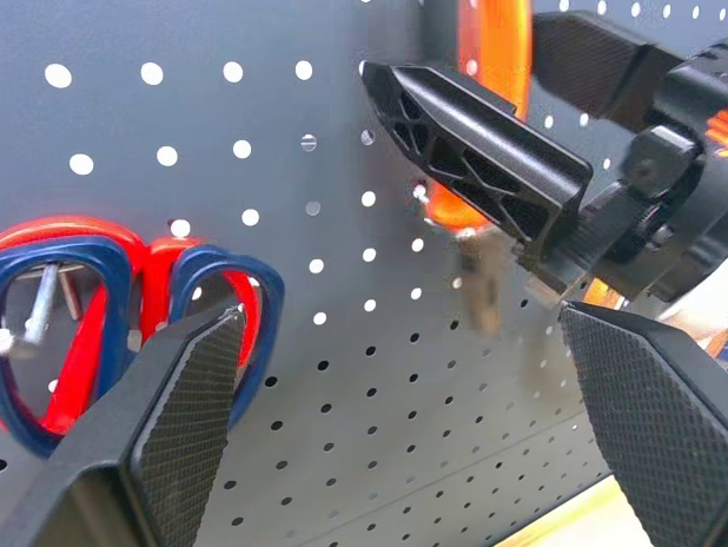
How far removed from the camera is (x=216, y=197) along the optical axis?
0.531 feet

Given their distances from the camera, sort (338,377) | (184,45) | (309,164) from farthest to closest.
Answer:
(338,377) → (309,164) → (184,45)

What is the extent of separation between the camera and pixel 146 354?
2.96 inches

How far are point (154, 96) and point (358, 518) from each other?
9.37 inches

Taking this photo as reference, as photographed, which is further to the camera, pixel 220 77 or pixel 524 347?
pixel 524 347

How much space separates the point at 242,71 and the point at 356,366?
0.136 meters

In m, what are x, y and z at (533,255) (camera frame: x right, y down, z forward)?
(0.048, -0.005, 0.131)

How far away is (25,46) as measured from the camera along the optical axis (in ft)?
0.414

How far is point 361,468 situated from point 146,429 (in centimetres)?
20.8

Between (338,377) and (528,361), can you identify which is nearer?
(338,377)

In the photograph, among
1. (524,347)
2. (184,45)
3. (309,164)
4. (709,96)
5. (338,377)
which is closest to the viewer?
(709,96)

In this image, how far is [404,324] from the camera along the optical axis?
22.7 cm

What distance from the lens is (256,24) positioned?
150mm

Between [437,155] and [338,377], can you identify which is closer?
[437,155]

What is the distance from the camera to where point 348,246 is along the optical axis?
19.5cm

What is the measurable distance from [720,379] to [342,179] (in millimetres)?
141

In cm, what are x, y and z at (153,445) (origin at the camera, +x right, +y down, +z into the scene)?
(-2.8, 2.3, 6.2)

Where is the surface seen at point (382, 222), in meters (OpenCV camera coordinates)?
(0.008, -0.022, 0.198)

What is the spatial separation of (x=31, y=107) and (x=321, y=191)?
94 mm

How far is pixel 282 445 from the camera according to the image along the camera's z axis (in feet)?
0.717

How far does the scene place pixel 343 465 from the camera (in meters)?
0.243

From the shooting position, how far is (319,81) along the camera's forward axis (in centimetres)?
16.6
